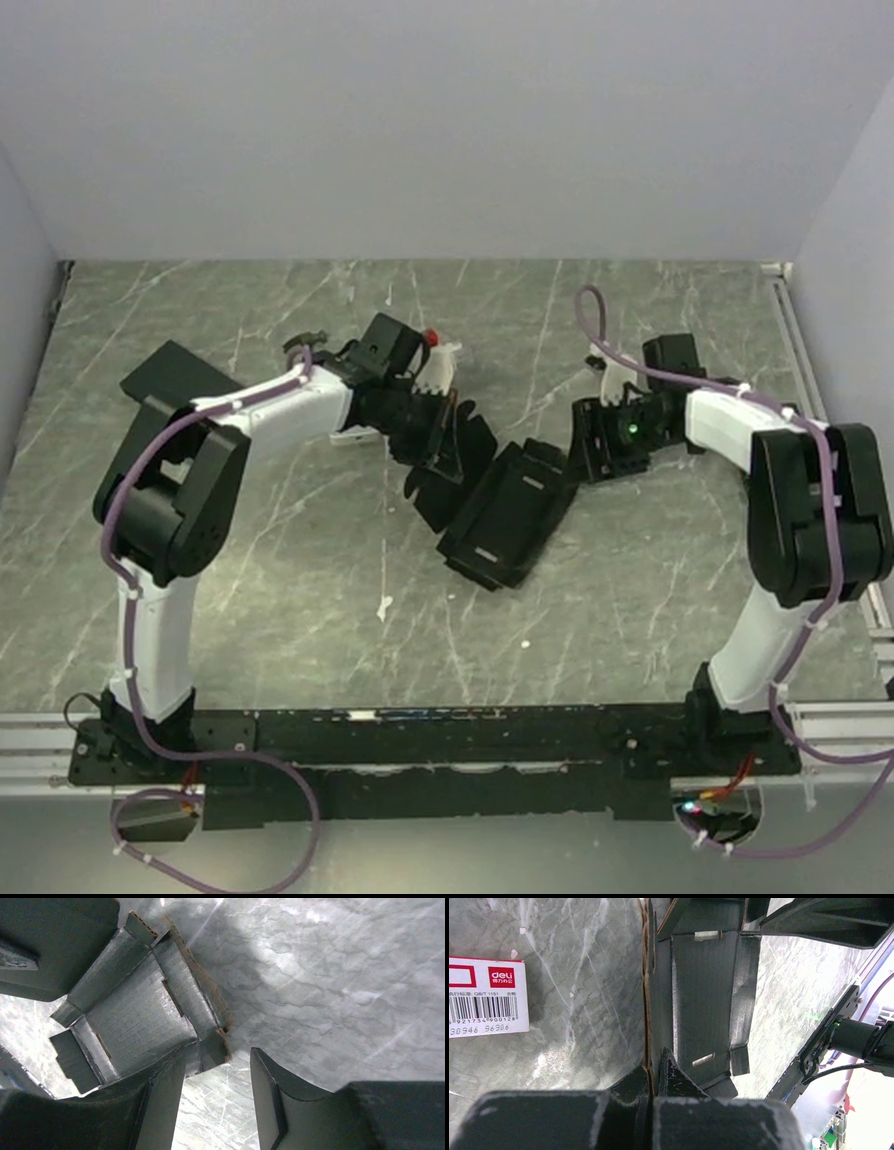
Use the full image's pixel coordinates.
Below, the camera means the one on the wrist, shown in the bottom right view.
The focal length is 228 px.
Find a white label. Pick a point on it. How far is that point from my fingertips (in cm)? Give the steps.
Where the fingertips would meet: at (661, 1052), depth: about 14.9 cm
White label: at (486, 997), depth: about 10.9 cm
Ahead = object depth - fingertip depth = 10.9 - 14.9 = -4.0 cm
Right of the fingertips: about -8.4 cm
Down from the fingertips: about -3.1 cm
Distance = sqrt(ahead^2 + right^2 + down^2) = sqrt((-4.0)^2 + (-8.4)^2 + (-3.1)^2) = 9.8 cm
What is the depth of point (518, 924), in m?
0.118
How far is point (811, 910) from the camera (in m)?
0.155
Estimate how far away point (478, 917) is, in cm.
10.9
